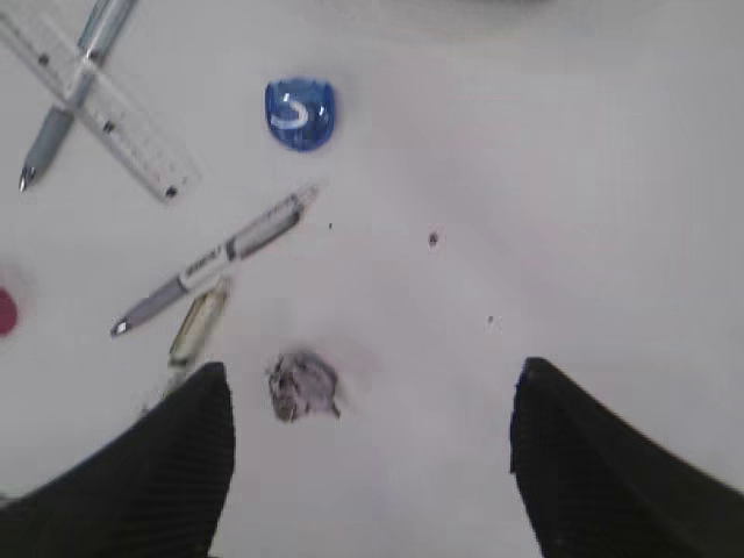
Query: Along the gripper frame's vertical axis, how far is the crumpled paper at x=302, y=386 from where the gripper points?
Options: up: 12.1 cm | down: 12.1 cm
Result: down: 12.1 cm
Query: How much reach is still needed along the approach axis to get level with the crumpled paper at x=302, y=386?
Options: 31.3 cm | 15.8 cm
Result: 15.8 cm
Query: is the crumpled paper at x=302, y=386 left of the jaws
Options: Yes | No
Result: Yes
